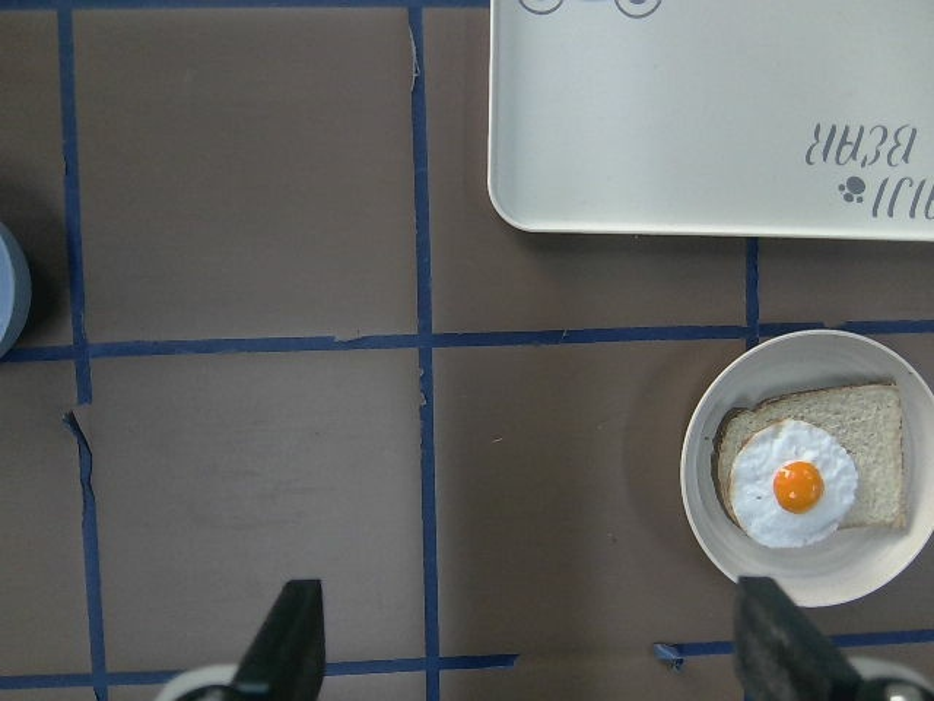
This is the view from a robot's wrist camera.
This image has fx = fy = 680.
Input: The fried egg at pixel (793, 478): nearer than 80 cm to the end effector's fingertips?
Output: yes
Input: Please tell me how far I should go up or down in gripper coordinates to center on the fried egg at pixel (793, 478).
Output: 6.4 cm down
